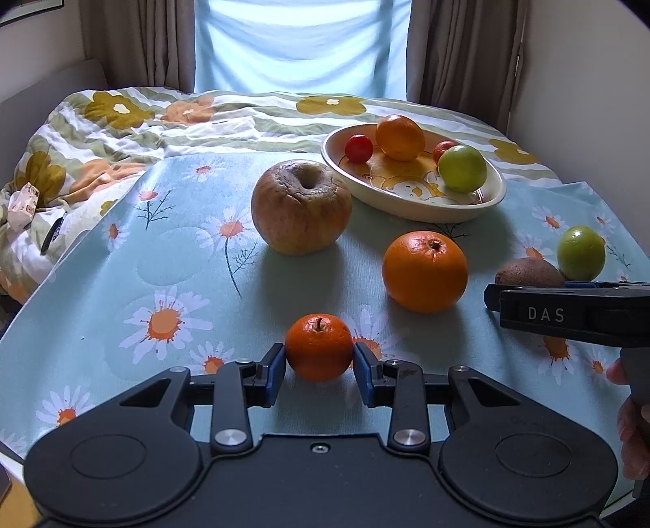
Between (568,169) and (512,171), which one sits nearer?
(512,171)

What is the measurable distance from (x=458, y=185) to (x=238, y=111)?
0.956m

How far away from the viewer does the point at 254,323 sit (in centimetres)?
18.9

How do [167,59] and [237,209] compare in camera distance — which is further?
[167,59]

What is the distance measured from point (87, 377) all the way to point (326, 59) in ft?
5.327

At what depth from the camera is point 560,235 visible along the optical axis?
26.9 centimetres

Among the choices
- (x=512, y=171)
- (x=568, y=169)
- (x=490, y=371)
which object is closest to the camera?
(x=490, y=371)

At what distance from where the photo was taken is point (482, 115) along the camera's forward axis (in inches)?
47.88

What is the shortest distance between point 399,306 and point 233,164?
0.258 metres

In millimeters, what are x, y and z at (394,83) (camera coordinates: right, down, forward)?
(389, -1047, 1319)

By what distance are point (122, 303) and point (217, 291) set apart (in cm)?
7.9

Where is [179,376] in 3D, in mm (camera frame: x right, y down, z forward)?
(-47, 31, 89)

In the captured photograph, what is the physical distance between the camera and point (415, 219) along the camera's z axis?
0.810ft

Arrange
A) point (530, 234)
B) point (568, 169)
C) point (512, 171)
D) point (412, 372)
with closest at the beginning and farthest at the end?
point (412, 372) < point (530, 234) < point (512, 171) < point (568, 169)

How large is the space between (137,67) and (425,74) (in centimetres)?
145.9

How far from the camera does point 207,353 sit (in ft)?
0.569

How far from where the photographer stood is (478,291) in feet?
0.694

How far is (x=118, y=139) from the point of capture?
31.93 inches

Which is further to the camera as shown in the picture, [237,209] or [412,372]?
[237,209]

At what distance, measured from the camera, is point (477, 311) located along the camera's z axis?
0.651 feet

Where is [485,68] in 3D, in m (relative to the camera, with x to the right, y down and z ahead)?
(0.804, -1.043, 1.038)

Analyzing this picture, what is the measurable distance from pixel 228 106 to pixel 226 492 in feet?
4.010

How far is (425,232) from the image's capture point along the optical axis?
18.8 centimetres
